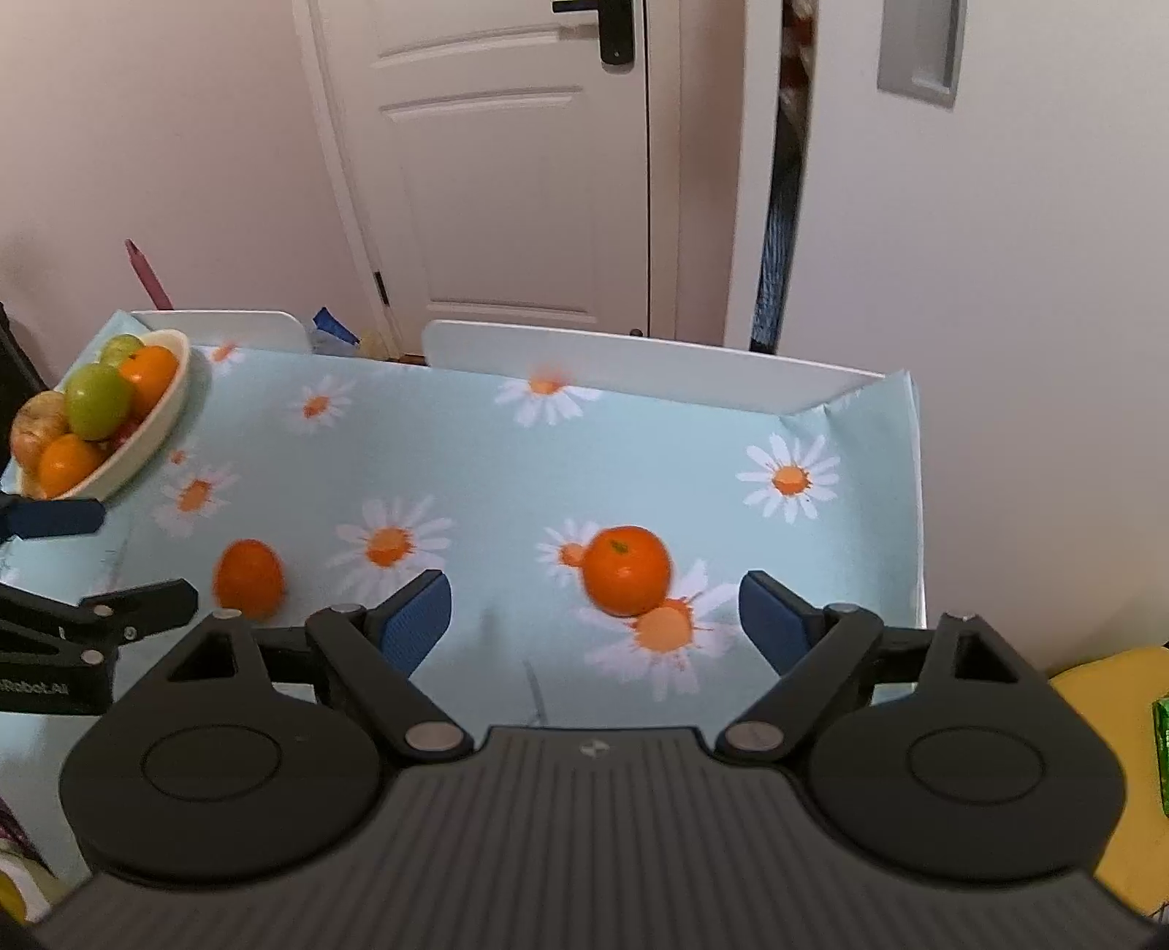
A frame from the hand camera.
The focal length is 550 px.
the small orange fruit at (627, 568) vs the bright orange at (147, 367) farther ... The bright orange
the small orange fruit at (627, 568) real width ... 0.036 meters
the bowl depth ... 0.288 meters
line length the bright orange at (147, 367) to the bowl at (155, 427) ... 0.054 meters
